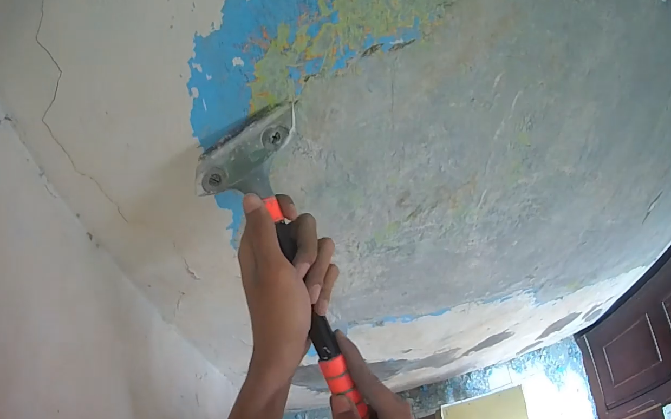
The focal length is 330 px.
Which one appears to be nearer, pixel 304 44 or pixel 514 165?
pixel 304 44

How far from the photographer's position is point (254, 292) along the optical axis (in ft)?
0.763

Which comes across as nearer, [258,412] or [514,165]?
[258,412]

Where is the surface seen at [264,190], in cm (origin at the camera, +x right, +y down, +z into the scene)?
(-5.5, -1.6, 26.0)

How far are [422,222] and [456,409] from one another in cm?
98.7

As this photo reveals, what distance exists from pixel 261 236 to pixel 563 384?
2.178 metres

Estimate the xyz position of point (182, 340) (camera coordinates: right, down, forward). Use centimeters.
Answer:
(-29.8, 25.5, 56.8)

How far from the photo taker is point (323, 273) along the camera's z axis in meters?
0.261

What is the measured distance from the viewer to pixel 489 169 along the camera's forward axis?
0.382 metres

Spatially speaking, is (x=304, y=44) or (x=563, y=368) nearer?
(x=304, y=44)

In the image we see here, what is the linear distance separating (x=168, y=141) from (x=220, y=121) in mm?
51

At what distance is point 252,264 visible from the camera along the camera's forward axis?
235 mm

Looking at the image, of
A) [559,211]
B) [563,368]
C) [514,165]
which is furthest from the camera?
[563,368]

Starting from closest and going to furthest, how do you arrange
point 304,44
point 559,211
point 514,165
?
1. point 304,44
2. point 514,165
3. point 559,211

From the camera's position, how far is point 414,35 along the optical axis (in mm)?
246

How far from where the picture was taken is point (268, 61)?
0.241 m

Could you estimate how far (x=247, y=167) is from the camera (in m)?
0.257

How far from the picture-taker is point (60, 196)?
26.3 centimetres

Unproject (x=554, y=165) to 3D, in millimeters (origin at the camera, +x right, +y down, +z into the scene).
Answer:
(318, -76, 405)

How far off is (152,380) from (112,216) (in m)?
0.285

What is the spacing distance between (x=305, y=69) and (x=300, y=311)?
7.39 inches

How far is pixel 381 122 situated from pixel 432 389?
1.599 m

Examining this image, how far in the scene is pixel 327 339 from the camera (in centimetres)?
25.2
